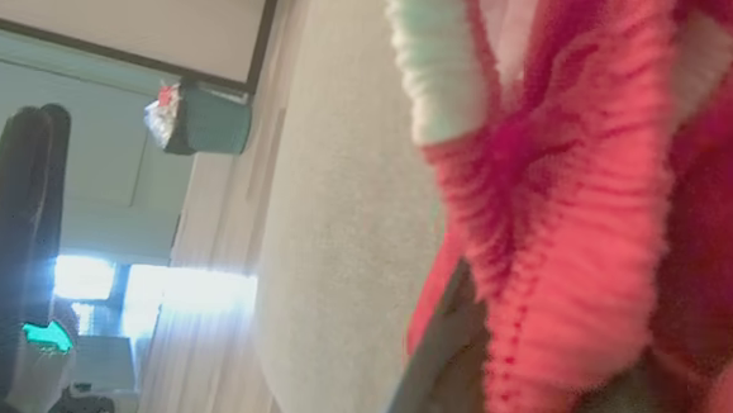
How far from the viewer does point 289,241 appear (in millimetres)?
406

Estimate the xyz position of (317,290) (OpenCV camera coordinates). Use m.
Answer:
(-0.024, 0.044, 0.345)

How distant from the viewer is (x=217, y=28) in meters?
2.326

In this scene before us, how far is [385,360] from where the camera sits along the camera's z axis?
9.93 inches

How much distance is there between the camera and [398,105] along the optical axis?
0.859 ft

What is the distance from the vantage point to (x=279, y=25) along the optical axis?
2.284 metres

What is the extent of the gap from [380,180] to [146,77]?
2296 mm

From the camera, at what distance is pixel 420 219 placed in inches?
8.99

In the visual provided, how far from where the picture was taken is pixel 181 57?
233.6cm

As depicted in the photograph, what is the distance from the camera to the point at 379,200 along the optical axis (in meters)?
0.269

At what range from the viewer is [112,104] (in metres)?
2.580

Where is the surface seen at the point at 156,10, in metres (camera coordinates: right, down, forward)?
(-0.684, -0.658, 2.278)

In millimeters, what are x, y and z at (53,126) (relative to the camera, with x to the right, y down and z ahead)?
(-110, -30, 256)
